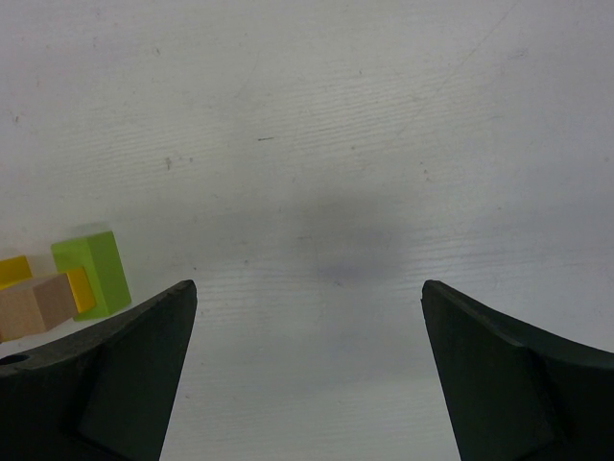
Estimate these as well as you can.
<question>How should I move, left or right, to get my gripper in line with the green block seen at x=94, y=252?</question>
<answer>left</answer>
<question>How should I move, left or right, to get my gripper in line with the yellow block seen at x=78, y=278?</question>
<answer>left</answer>
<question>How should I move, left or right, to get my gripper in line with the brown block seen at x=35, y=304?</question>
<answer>left</answer>
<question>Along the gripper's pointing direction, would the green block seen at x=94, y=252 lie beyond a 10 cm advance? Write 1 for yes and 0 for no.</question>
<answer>0</answer>
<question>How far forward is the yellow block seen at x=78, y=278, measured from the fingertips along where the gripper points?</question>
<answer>around 3.6 cm</answer>
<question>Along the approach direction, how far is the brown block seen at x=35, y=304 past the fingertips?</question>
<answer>around 1.2 cm</answer>
